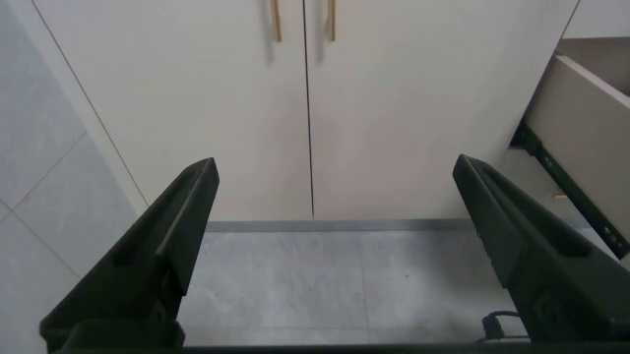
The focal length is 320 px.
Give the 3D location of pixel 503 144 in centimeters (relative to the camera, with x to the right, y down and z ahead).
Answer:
(36.7, -7.2, 61.4)

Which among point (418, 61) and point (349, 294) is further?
point (349, 294)

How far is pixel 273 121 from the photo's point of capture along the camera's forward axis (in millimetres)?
582

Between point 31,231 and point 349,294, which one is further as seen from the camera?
point 349,294

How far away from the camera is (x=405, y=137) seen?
0.605 m

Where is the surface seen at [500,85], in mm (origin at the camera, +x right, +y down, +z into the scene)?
(311, -160, 528)

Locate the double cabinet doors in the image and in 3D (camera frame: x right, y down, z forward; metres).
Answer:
(310,98), at (-0.005, -0.141, 0.548)

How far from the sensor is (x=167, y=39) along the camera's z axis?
0.480 m

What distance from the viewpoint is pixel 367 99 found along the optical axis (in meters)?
0.549

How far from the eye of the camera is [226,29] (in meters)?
0.468

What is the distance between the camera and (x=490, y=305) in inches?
28.99

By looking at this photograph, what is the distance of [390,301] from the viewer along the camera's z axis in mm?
761

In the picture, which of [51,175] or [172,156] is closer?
[51,175]

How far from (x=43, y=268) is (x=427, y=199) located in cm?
74.7

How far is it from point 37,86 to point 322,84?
1.474 feet

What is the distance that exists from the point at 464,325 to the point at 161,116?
0.765 metres

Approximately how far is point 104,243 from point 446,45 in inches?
29.55

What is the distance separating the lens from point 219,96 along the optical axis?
0.547 metres
